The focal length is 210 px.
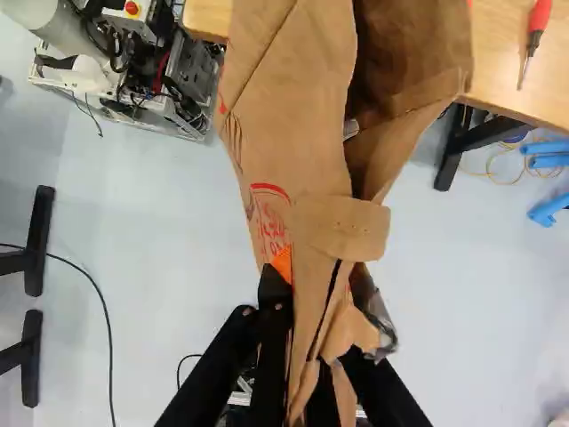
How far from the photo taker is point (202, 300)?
1.112m

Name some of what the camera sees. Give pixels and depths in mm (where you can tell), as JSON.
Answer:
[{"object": "table", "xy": [503, 67], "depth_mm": 364}, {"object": "paper", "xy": [284, 116]}]

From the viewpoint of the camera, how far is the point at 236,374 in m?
0.111

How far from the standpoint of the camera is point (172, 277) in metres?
1.106

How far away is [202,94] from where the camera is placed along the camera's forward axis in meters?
0.894

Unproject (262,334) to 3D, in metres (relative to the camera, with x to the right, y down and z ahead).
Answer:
(-0.016, 0.060, 0.112)

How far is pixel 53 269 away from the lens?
110.6 cm

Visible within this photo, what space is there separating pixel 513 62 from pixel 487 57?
0.170ft

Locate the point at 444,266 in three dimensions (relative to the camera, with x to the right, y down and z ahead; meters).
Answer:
(0.788, 0.228, 1.095)

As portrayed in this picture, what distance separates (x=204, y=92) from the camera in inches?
35.88

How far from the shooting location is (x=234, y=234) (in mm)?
1092

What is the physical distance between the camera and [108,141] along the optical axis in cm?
106.8

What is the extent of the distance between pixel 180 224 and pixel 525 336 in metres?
1.955

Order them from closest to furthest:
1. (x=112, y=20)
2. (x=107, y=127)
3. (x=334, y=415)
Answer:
(x=334, y=415) → (x=112, y=20) → (x=107, y=127)

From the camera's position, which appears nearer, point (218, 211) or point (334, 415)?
point (334, 415)

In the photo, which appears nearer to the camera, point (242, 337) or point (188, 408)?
point (188, 408)

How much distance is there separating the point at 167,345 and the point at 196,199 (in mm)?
797

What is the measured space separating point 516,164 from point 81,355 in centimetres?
255.7
